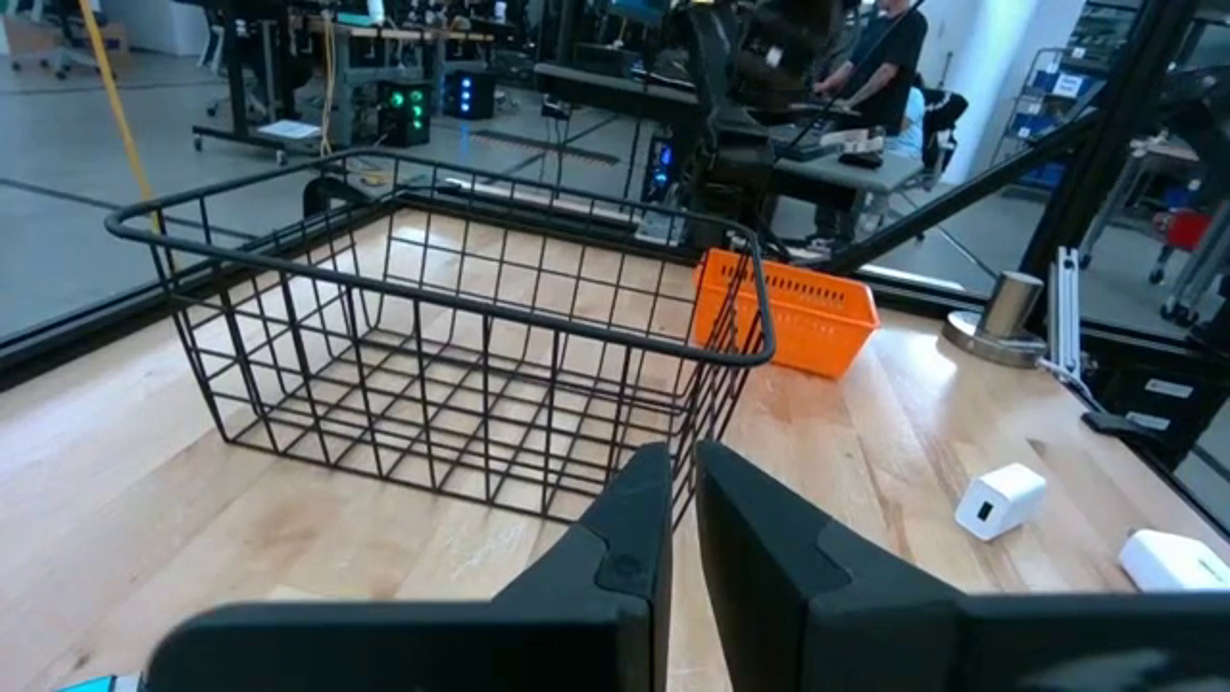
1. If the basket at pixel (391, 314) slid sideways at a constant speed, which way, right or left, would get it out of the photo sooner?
left
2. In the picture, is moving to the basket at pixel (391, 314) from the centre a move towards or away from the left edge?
towards
